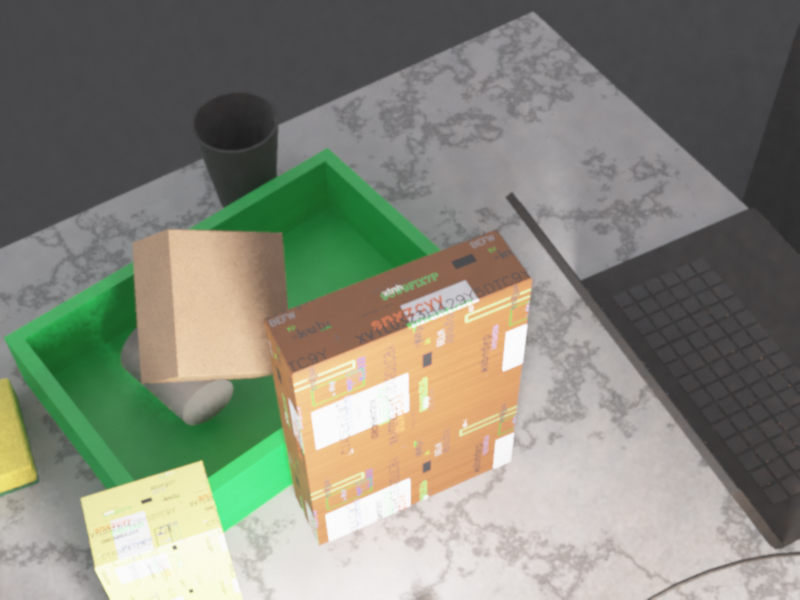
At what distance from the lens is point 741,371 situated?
45.29 inches

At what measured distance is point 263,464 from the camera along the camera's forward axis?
103.8 centimetres

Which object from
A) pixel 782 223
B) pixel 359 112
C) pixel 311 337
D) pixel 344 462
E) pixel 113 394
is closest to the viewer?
pixel 311 337

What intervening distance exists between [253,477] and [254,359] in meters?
0.103

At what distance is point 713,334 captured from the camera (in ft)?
3.862

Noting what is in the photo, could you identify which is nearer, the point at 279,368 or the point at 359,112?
the point at 279,368

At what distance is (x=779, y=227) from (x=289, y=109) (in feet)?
3.322

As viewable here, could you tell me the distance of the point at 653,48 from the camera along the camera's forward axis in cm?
254.3

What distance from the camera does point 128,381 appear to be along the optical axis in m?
1.166

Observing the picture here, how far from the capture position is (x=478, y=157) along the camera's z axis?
134.5 centimetres

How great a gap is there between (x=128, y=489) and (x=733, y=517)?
1.752 ft

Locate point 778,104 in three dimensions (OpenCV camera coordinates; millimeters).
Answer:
(586, -303, 1846)

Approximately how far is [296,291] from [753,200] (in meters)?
1.060

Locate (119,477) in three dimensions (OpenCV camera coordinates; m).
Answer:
(-0.240, 0.152, 1.020)

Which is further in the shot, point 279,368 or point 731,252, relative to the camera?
point 731,252

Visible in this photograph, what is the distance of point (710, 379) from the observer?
1.145m

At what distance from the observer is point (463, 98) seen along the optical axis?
1403 mm

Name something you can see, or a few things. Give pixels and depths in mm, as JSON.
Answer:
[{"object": "laptop", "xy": [716, 351], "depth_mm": 1165}]
